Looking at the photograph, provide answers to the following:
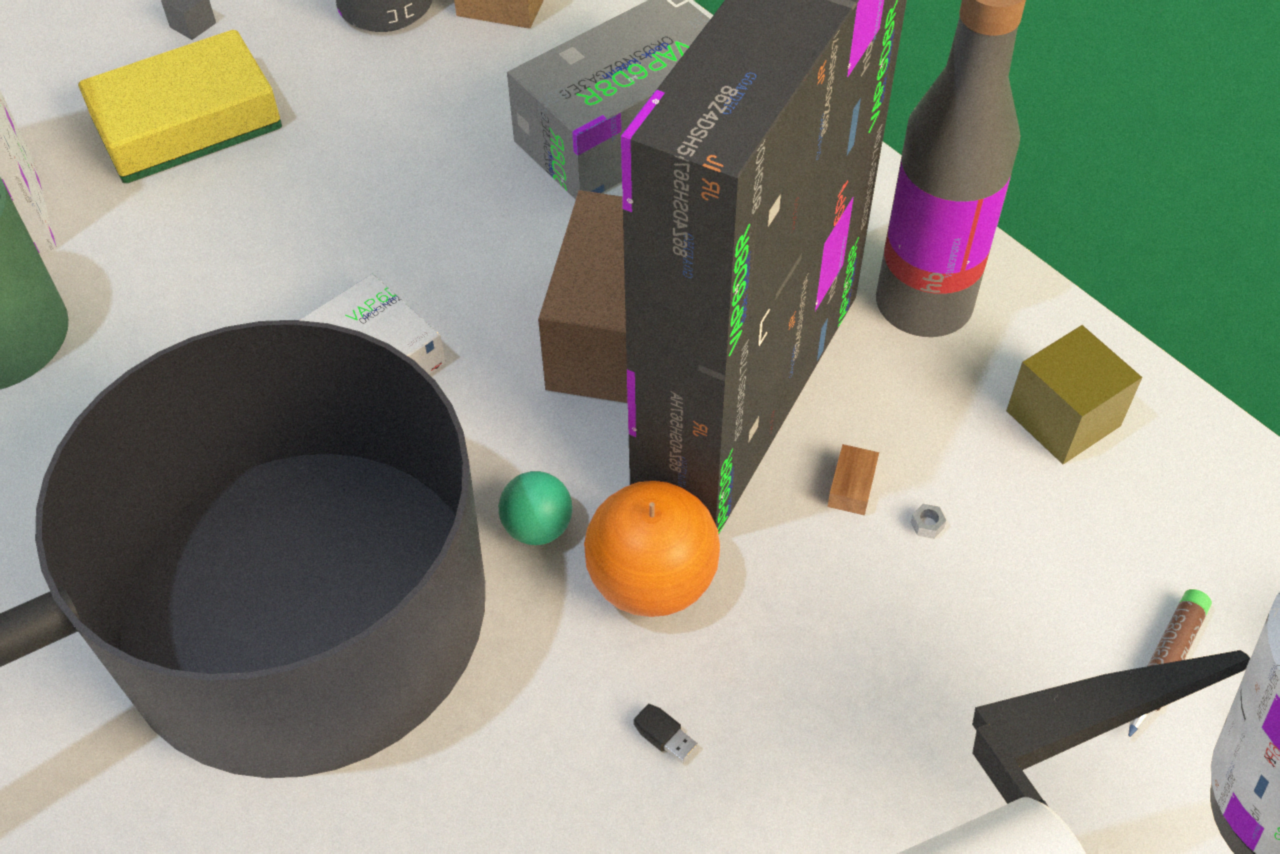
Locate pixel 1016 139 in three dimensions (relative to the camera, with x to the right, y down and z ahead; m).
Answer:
(0.199, -0.152, 0.773)

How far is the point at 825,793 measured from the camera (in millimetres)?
713

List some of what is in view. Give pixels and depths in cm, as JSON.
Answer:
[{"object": "block", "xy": [853, 479], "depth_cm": 80.3}, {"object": "ball", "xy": [535, 508], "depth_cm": 76.7}]

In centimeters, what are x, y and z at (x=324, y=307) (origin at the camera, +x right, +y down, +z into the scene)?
(-18.5, -7.0, 86.0)

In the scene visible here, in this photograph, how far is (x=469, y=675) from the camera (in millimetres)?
752

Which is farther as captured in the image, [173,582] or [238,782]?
[173,582]

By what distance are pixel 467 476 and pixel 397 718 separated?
0.418 ft

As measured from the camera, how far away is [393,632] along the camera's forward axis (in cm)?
65.2

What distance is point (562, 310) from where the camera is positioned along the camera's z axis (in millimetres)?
807

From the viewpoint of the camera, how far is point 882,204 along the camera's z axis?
94.3 cm

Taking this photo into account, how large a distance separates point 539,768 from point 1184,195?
773mm

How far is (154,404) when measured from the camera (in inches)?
29.37

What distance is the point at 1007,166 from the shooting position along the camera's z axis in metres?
0.778

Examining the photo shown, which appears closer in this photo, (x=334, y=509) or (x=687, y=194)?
(x=687, y=194)

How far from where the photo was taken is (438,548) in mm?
791

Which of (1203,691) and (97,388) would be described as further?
(97,388)

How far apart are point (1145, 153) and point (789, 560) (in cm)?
61.1

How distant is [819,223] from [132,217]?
468 millimetres
